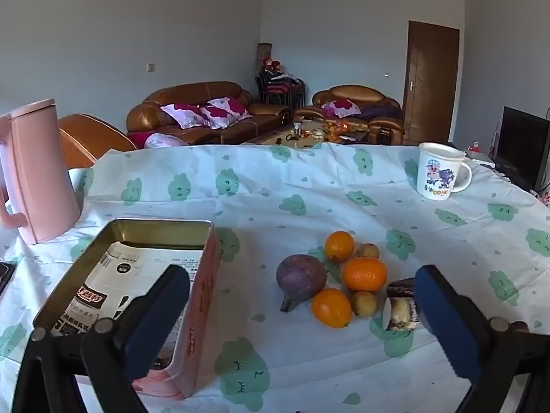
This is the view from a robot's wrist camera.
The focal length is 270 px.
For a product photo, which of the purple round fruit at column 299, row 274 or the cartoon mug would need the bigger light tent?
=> The cartoon mug.
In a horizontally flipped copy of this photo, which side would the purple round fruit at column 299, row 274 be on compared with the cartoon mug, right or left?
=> Right.
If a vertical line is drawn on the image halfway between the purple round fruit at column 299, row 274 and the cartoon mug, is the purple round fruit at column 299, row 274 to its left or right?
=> Left.
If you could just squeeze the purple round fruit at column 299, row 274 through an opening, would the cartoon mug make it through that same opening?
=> No.
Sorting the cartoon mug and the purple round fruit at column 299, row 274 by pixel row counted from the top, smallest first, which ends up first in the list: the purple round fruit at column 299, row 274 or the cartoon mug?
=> The cartoon mug.
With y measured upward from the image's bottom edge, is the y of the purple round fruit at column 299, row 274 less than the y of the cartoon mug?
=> Yes.
